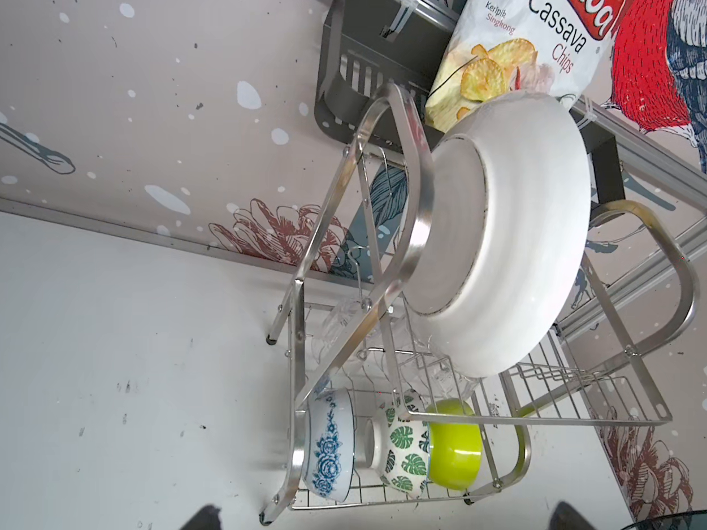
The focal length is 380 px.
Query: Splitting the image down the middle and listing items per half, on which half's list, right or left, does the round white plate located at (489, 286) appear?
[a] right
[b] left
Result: a
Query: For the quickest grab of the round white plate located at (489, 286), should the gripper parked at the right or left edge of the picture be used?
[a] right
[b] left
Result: a
